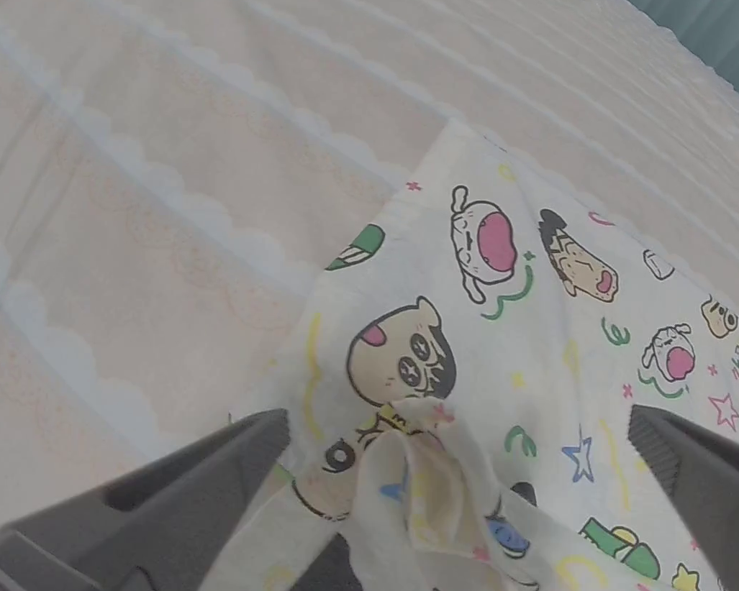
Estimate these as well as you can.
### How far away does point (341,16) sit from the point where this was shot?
About 24.5 centimetres.

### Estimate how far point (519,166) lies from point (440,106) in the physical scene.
About 6.7 centimetres.

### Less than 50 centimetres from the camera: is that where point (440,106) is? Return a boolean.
True

